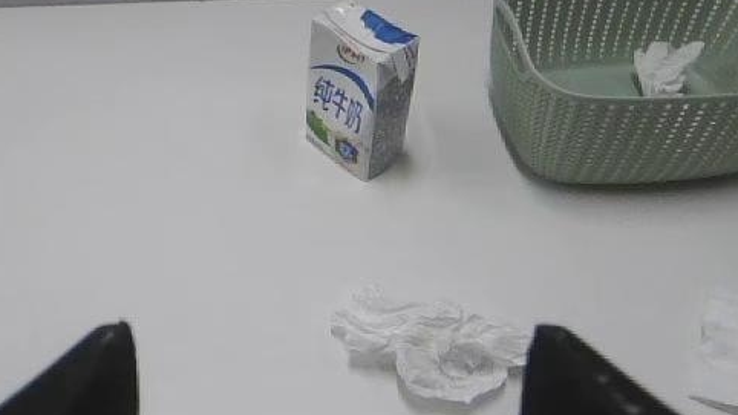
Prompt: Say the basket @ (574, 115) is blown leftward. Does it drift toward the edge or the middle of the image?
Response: the middle

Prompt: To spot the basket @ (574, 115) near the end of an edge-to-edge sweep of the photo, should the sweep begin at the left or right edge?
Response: left

